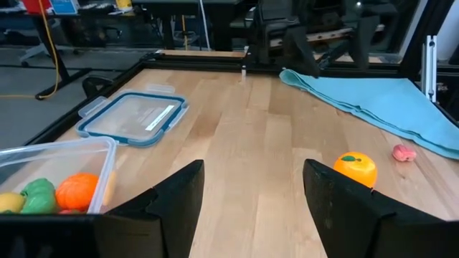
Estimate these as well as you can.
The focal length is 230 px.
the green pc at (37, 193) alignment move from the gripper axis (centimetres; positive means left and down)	(24.2, 10.8)
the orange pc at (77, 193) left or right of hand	left
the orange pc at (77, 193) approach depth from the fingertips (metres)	0.146
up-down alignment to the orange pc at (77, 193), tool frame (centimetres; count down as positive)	11.5
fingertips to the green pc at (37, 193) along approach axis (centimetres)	13.4
